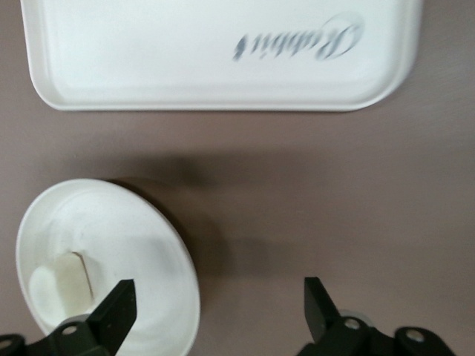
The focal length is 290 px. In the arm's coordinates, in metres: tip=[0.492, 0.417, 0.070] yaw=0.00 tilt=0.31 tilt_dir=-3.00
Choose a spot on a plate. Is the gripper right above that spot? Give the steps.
Plate: pixel (91, 219)
Where the gripper would land: (254, 235)
Offset right in the image ≈ -0.150 m
Offset up in the image ≈ 0.008 m
Image right, in the arm's axes = (cos(yaw), sin(yaw)) = (cos(0.00), sin(0.00)) = (1.000, 0.000)
Image up, in the arm's axes = (-sin(yaw), cos(yaw)) = (0.000, 1.000)
Move = offset right × image right + offset up × image up = -0.150 × (1.000, 0.000) + 0.008 × (0.000, 1.000) = (-0.150, 0.008) m
Target = tip + move = (0.492, 0.417) + (-0.150, 0.008) = (0.342, 0.425) m
Length of the move = √((-0.150)² + 0.008²) = 0.150 m
Lined up (within 0.02 m)? 0.150 ≥ 0.02, so no
